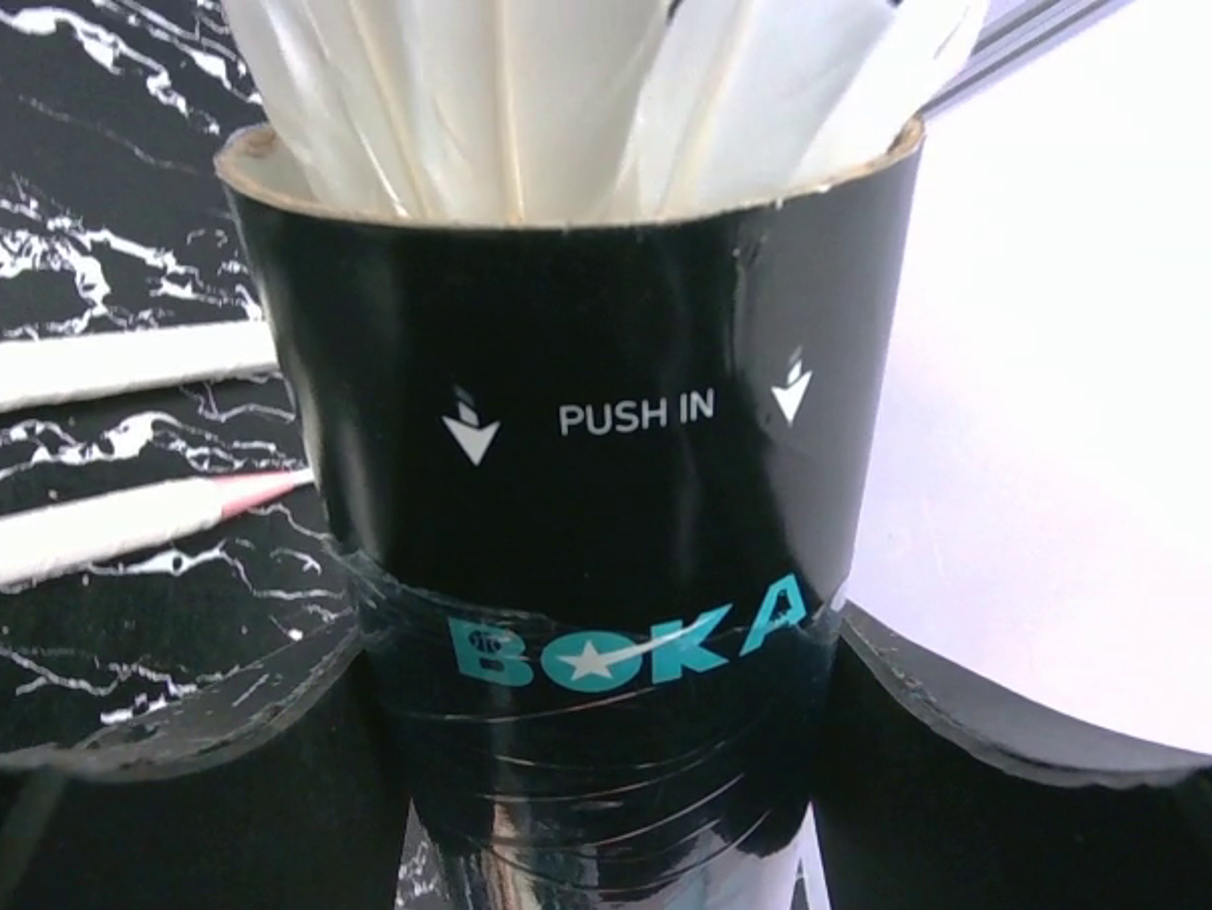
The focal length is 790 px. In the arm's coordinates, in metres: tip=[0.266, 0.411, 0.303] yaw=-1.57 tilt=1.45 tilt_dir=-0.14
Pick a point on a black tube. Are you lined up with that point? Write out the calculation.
Black tube: at (617, 506)
Spot straight below the gripper: (97, 777)
Error right in the image: about -0.060 m (measured parallel to the ground, though from here the point appears right of the landing spot)
Error up in the image: about -0.027 m (measured parallel to the ground, though from here the point appears above the landing spot)
Image right, in the arm's axes = (cos(yaw), sin(yaw)) = (cos(-1.57), sin(-1.57)) = (0.001, -1.000)
Image up, in the arm's axes = (-sin(yaw), cos(yaw)) = (1.000, 0.001)
Move = error right * image right + error up * image up = -0.060 * (0.001, -1.000) + (-0.027) * (1.000, 0.001) = (-0.027, 0.060) m
Goal = tip + move = (0.266, 0.411) + (-0.027, 0.060) = (0.239, 0.471) m
Distance to move = sqrt((-0.027)^2 + 0.060^2) = 0.066 m
Lined up (within 0.02 m)? 0.066 >= 0.02, so no
